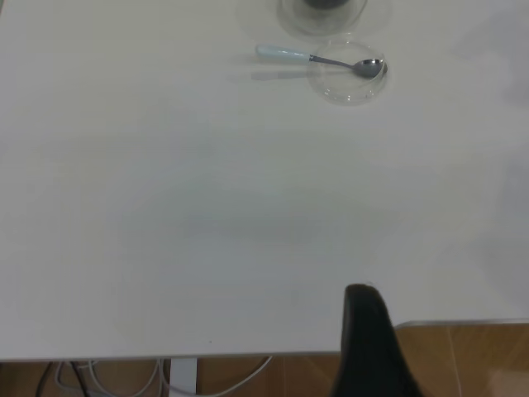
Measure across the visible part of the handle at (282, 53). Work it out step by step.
True size ≈ 6.3 cm
Edges: (255, 49), (309, 58)
Apparent size = √((309 - 255)² + (58 - 49)²) = 55 px
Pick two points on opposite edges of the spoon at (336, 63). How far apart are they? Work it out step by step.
True size ≈ 14.4 cm
Edges: (256, 53), (381, 69)
Apparent size = √((381 - 256)² + (69 - 53)²) = 126 px
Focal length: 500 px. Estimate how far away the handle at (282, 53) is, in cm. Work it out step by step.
Depth = focal length × true size / apparent size = 500 × 6.3 / 55 = 57.3 cm
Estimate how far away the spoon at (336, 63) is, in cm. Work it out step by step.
Depth = focal length × true size / apparent size = 500 × 14.4 / 126 = 57.1 cm
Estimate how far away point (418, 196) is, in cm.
51.8
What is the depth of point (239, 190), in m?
0.52
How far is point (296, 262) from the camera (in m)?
0.49
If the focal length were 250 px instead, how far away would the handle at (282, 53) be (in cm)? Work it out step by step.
Depth = focal length × true size / apparent size = 250 × 6.3 / 55 = 28.6 cm
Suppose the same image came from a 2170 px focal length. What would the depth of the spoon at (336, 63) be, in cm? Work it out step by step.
Depth = focal length × true size / apparent size = 2170 × 14.4 / 126 = 248.0 cm
